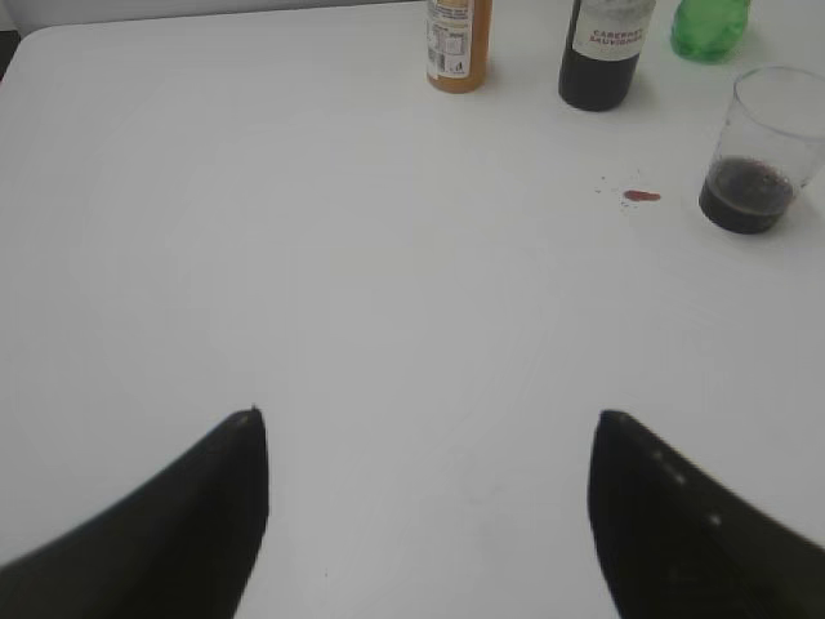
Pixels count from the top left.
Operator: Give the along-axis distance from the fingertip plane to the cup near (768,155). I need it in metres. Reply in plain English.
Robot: Looking down the gripper's axis, the fingertips are behind the cup near (768,155) by 0.280 m.
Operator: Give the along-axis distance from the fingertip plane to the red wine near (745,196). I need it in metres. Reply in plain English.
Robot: Looking down the gripper's axis, the fingertips are behind the red wine near (745,196) by 0.298 m.
